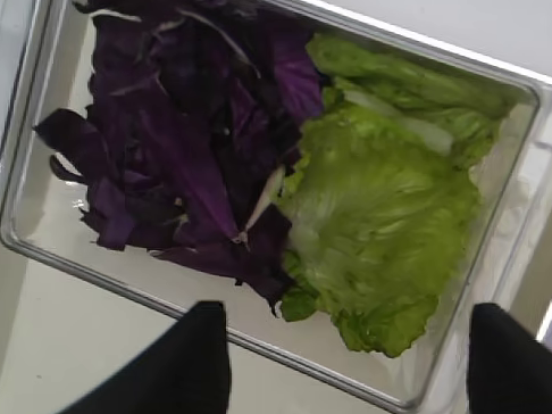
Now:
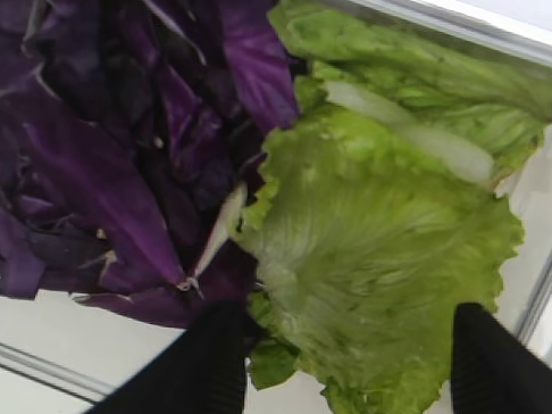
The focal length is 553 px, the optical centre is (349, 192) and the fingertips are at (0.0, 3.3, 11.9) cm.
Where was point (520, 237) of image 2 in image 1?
[478, 200]
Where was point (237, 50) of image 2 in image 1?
[283, 70]
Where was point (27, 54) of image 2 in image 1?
[150, 64]
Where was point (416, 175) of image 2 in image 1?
[401, 146]
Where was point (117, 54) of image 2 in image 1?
[205, 67]
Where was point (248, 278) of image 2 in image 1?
[283, 239]
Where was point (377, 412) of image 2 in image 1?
[376, 340]
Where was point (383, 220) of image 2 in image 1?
[381, 185]
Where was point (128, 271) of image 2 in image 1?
[196, 228]
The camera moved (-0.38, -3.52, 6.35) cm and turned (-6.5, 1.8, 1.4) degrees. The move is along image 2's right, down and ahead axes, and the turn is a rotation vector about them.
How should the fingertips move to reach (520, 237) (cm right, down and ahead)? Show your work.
In image 1: (478, 200)
Lens distortion: small
Without the rotation = (478, 200) rotated by (6.5, -1.8, -1.4) degrees = (460, 134)
Disparity in y = 134 - 237 = -103 px
Pixels from centre = 134 - 192 = -58 px
Depth = (focal length * move down - pixels from centre * move ahead) / disparity = (553 * (-3.52) - (-58) * 6.35) / (-103) = (-1946.56 - (-368.3)) / (-103) = -1578.26 / (-103) = 15.3 cm
Right of the camera = (x - centre x) * depth / focal length = (520 - 349) * 15.3 / 553 = 4.7 cm
Down from the camera = (y - centre y) * depth / focal length = (237 - 192) * 15.3 / 553 = 1.2 cm
From the fingertips = (right, down, depth) - fingertips = (4.7, 1.2, 15.3) - (0.0, 3.3, 11.9) = (4.7, -2.1, 3.4) cm
Would closing now pinch that exact spot? no
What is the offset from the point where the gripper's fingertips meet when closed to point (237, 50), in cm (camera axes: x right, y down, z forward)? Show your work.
In image 1: (283, 70)
Lens distortion: small
Without the rotation = (283, 70) rotated by (6.5, -1.8, -1.4) degrees = (259, 3)
Disparity in y = 3 - 50 = -47 px
Pixels from centre = 3 - 192 = -189 px
Depth = (focal length * move down - pixels from centre * move ahead) / disparity = (553 * (-3.52) - (-189) * 6.35) / (-47) = (-1946.56 - (-1200.15)) / (-47) = -746.41 / (-47) = 15.9 cm
Right of the camera = (x - centre x) * depth / focal length = (237 - 349) * 15.9 / 553 = -3.2 cm
Down from the camera = (y - centre y) * depth / focal length = (50 - 192) * 15.9 / 553 = -4.1 cm
From the fingertips = (right, down, depth) - fingertips = (-3.2, -4.1, 15.9) - (0.0, 3.3, 11.9) = (-3.2, -7.4, 4.0) cm
Would closing now pinch that exact spot? no
